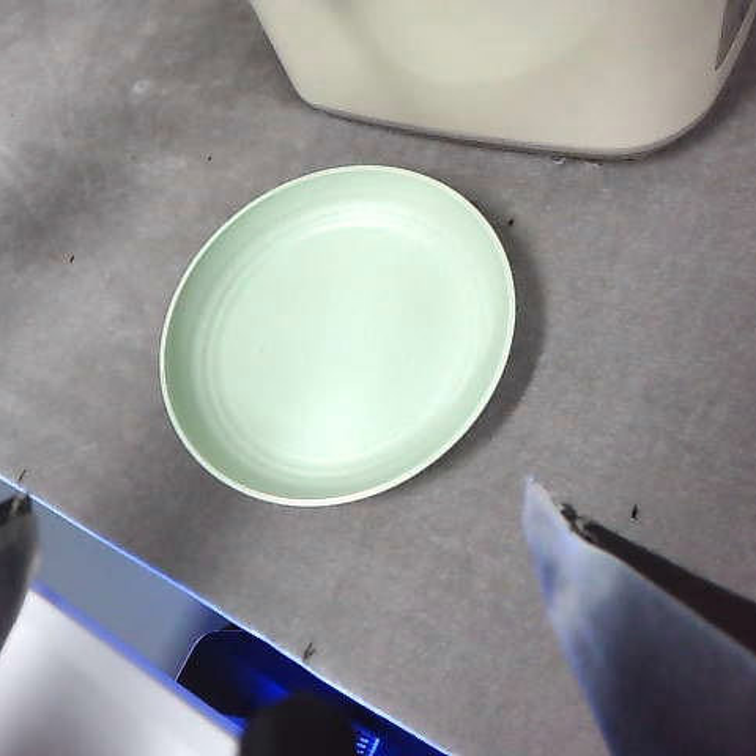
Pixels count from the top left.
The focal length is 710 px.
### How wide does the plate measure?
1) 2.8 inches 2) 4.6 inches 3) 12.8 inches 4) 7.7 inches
4

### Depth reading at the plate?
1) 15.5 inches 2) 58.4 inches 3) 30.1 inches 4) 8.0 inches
1

